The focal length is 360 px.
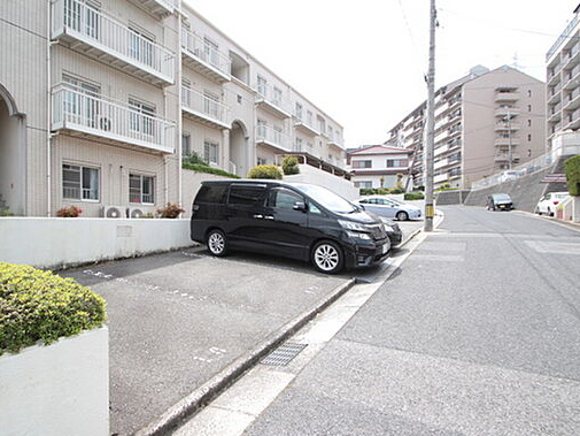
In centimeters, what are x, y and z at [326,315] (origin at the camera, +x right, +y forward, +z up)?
(51, 506, -137)

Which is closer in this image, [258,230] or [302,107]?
[258,230]

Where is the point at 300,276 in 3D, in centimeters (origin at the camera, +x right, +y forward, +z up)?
(20, 688, -111)

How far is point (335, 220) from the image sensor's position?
23.5ft

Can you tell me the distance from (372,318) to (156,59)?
1330 cm

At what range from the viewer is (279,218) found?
7682 mm

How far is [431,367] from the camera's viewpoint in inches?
133

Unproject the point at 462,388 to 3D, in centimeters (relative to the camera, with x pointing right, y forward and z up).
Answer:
(143, 301, -141)

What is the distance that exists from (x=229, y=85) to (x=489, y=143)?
5090 centimetres

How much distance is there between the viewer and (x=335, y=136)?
1539 inches

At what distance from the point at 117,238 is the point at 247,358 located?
546cm

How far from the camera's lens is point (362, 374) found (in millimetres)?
3268

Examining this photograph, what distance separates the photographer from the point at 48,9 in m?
10.7

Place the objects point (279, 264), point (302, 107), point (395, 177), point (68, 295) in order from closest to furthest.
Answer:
point (68, 295)
point (279, 264)
point (302, 107)
point (395, 177)

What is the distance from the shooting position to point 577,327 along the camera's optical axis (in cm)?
432

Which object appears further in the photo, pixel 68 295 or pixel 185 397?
pixel 185 397

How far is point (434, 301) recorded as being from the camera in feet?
17.8

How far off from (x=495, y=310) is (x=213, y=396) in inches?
159

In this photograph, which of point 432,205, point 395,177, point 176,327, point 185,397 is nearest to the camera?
point 185,397

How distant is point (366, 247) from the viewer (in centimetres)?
696

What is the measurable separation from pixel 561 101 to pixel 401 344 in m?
56.4

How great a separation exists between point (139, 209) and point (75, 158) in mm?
2691

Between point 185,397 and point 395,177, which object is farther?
point 395,177
